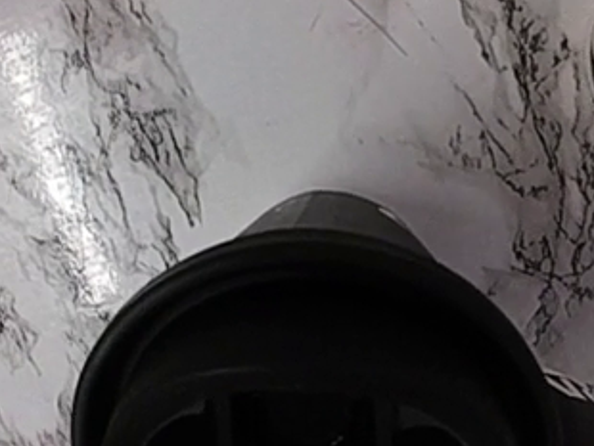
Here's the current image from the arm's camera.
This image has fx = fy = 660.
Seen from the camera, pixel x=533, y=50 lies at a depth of 19 centimetres.
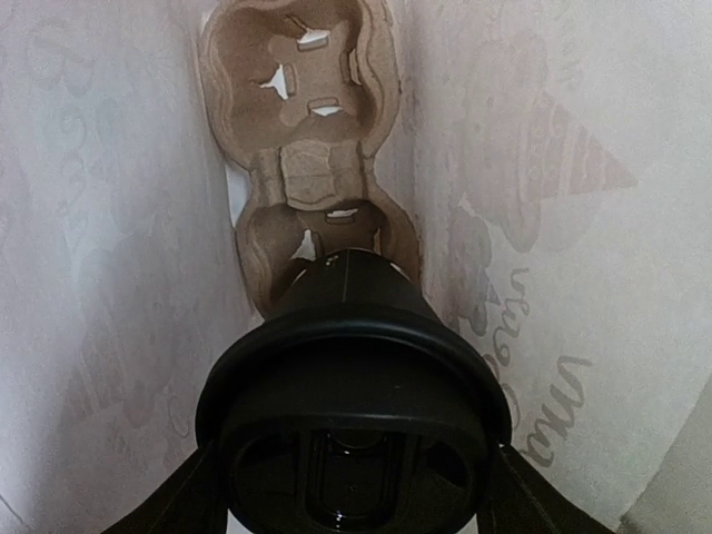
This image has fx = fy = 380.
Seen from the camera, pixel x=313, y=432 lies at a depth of 8 centimetres.
